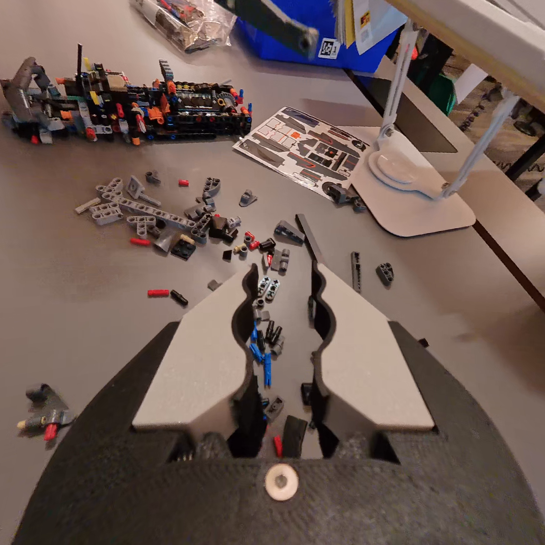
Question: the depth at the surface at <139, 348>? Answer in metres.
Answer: 0.199

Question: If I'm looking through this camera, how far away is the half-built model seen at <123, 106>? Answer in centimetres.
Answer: 31.8

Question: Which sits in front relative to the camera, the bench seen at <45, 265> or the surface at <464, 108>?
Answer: bench seen at <45, 265>

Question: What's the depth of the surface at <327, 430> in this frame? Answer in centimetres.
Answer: 18.6

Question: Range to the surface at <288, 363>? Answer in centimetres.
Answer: 21.3

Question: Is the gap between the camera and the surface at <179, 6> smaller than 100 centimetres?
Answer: Yes

